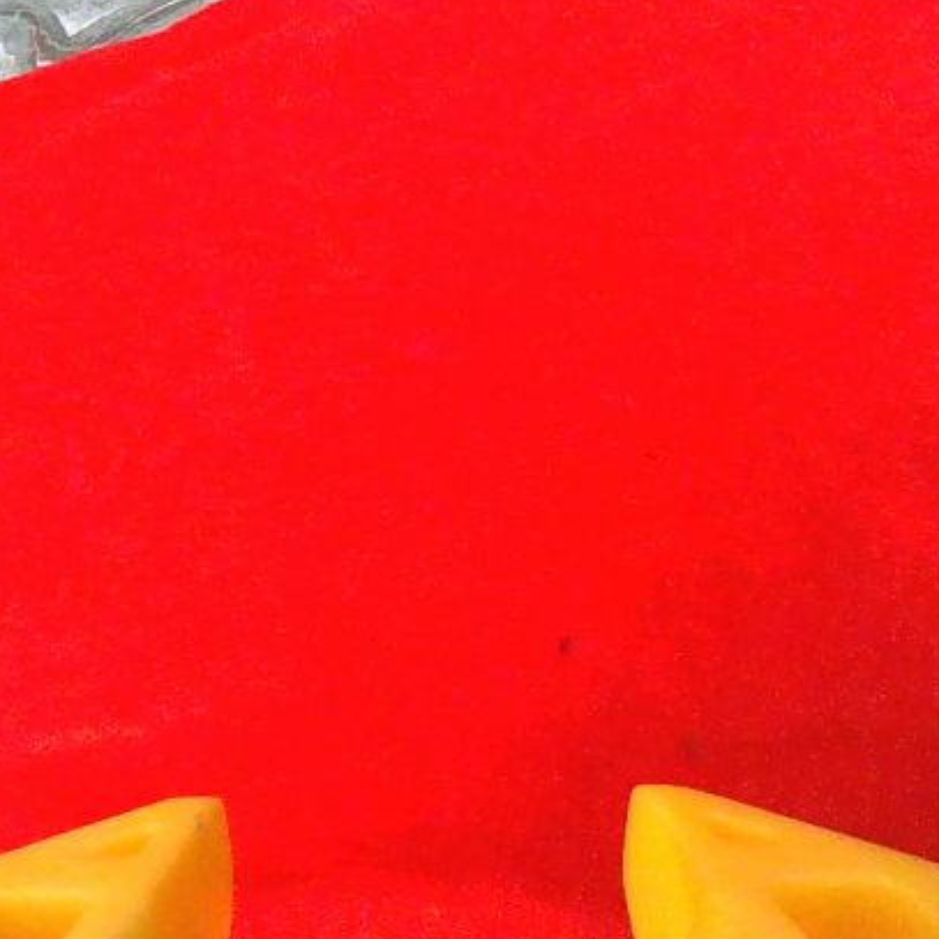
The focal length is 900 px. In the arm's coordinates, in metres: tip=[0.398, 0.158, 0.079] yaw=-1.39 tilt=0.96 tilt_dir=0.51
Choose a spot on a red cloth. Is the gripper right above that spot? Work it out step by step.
Red cloth: pixel (444, 395)
Where the gripper would land: (580, 862)
Gap right in the image: about -0.020 m
Gap up in the image: about 0.087 m
Image right, in the arm's axes = (cos(yaw), sin(yaw)) = (cos(-1.39), sin(-1.39)) = (0.180, -0.984)
Image up, in the arm's axes = (-sin(yaw), cos(yaw)) = (0.984, 0.180)
Move = gap right * image right + gap up * image up = -0.020 * (0.180, -0.984) + 0.087 * (0.984, 0.180) = (0.082, 0.035) m
New position = tip + move = (0.398, 0.158) + (0.082, 0.035) = (0.480, 0.193) m
Length of the move = sqrt(0.082^2 + 0.035^2) = 0.089 m
Lined up (within 0.02 m)? 0.089 >= 0.02, so no
